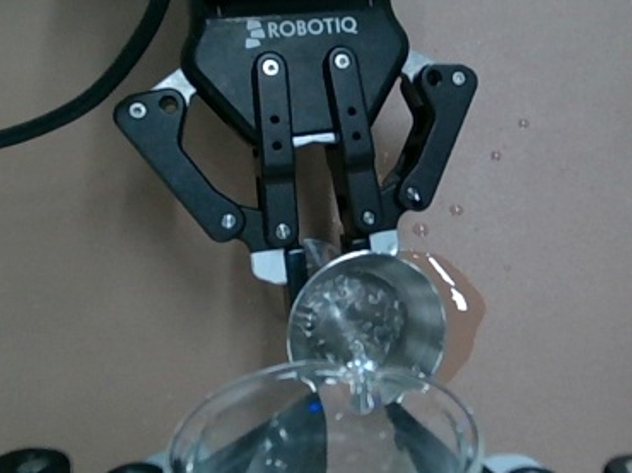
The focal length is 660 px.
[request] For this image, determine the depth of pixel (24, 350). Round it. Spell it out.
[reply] thirty-two centimetres
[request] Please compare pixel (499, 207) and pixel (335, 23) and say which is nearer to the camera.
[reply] pixel (335, 23)
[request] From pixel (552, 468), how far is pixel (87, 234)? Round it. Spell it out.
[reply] twenty-four centimetres
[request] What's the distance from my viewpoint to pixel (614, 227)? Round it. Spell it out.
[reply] thirty-one centimetres
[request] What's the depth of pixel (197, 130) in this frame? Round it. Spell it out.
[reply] thirty-two centimetres
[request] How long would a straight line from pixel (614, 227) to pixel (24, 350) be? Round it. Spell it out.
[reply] twenty-eight centimetres
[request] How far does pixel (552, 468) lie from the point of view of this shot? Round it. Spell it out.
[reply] thirty centimetres
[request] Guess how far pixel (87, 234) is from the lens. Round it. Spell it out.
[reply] thirty-two centimetres
